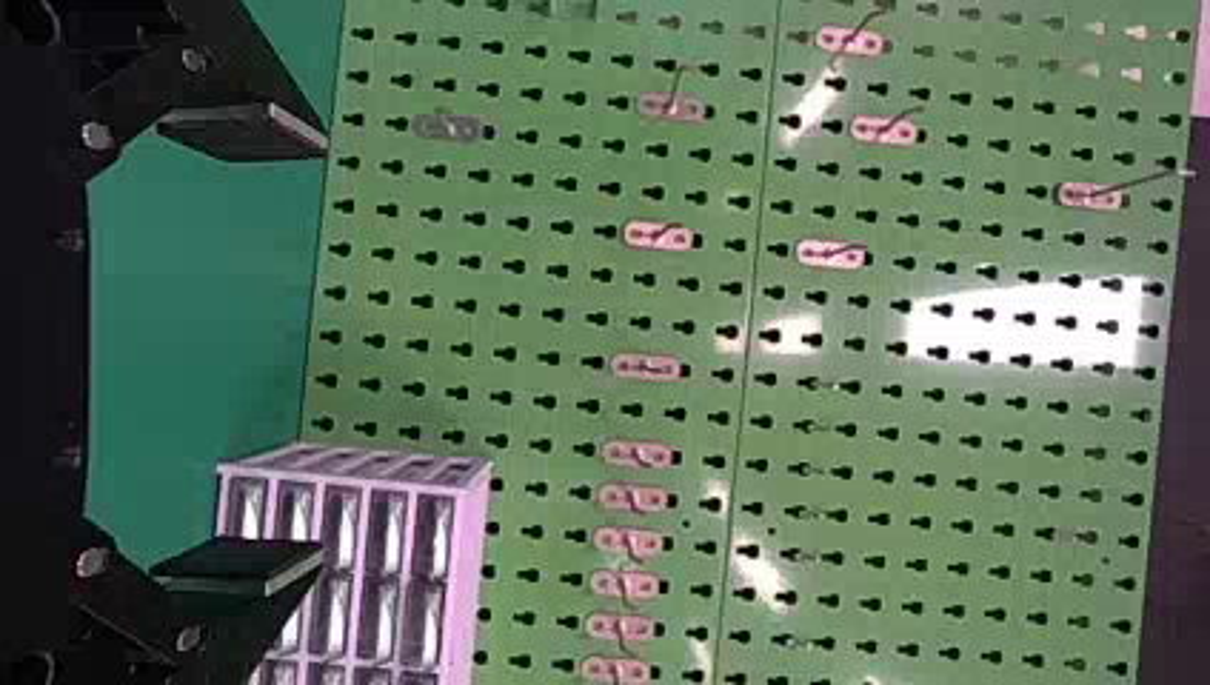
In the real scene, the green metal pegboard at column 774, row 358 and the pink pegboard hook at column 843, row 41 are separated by 37.2 cm, point to point.
